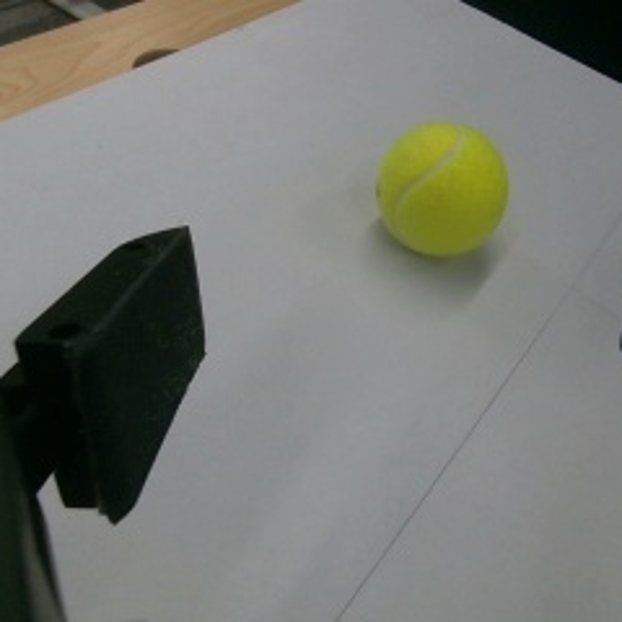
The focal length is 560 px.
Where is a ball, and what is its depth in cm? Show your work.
Location: (444, 187)
Opposite edges: (441, 123), (441, 255)
Size in pixels = 255 - 123 = 132 px
True size: about 6.3 cm
Distance = focal length * true size / size in pixels = 560 * 6.3 / 132 = 26.7 cm
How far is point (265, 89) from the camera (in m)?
0.376
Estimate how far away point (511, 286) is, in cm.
30.4
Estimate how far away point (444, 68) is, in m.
0.432
